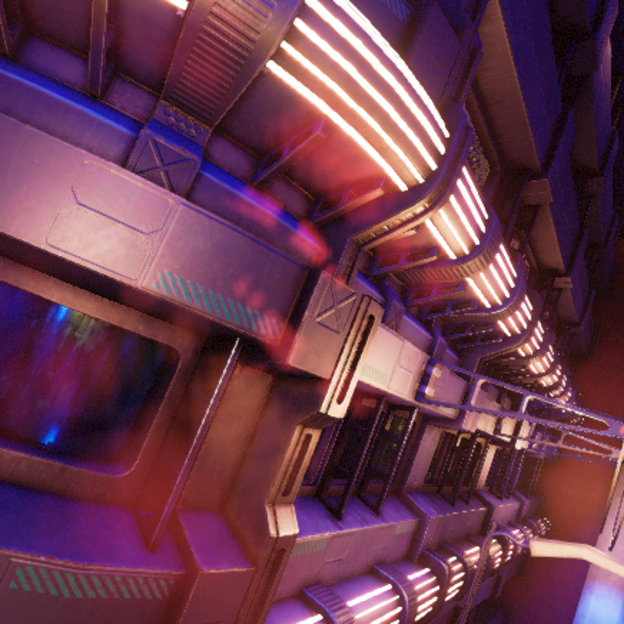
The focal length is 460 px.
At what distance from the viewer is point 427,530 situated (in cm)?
770

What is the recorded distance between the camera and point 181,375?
360cm

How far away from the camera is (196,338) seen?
3629 millimetres

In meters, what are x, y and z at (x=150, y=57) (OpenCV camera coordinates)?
(-1.12, -1.77, 3.04)

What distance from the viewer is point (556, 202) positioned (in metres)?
9.72

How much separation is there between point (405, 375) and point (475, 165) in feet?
13.6

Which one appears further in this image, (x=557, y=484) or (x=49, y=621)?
(x=557, y=484)

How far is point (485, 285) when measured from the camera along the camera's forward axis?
6006 mm

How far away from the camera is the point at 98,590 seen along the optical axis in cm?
295

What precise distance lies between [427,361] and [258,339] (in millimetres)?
3533

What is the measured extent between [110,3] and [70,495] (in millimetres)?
3315

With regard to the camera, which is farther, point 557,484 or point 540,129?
point 557,484

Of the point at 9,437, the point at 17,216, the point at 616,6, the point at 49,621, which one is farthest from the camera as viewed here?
the point at 616,6

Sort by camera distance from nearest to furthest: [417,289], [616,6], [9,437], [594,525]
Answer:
[9,437] < [417,289] < [616,6] < [594,525]

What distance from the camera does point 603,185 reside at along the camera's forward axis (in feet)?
42.5

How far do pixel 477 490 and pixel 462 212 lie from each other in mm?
9866

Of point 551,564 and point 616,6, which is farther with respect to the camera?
point 551,564

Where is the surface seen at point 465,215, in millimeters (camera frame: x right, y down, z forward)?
(1556, -993, 4644)

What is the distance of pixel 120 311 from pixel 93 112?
1.41 metres

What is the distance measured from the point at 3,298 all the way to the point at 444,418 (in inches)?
267

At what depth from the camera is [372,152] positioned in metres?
3.51

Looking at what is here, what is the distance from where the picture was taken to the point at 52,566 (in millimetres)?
2805

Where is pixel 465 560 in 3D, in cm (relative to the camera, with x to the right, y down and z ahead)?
(282, 454, 884)
